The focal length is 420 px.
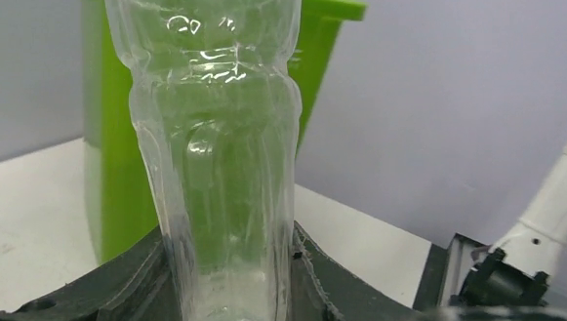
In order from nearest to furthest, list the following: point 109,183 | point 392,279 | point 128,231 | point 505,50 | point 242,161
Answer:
point 242,161
point 109,183
point 128,231
point 392,279
point 505,50

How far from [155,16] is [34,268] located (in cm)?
52.3

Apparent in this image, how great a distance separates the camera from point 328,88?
87.0 cm

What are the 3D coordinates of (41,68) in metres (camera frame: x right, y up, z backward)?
(-0.428, 0.163, -0.717)

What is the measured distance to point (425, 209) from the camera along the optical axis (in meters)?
0.86

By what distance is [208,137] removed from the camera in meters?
0.10

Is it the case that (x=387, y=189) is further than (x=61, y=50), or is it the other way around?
(x=387, y=189)

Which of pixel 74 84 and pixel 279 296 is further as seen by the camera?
pixel 74 84

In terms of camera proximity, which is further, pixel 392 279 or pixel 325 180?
pixel 325 180

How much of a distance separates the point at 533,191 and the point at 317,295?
810mm

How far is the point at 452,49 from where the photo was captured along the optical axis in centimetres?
75.8

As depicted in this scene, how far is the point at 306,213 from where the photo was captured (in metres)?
0.80

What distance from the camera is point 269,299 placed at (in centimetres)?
10.6

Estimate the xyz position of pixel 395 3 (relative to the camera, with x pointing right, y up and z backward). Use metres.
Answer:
(0.196, 0.277, -0.775)

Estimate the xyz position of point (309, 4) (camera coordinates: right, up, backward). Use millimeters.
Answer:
(25, 152, -422)

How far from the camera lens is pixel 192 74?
9.6 cm

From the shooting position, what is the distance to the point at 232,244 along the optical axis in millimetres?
102

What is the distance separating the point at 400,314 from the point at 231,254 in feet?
0.15

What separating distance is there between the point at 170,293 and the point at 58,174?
70.1 centimetres

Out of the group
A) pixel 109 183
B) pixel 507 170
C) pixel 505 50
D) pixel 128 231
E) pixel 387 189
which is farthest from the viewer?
pixel 387 189

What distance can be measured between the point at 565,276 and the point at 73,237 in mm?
835

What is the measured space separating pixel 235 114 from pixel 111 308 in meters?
0.05

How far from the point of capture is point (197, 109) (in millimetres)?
95
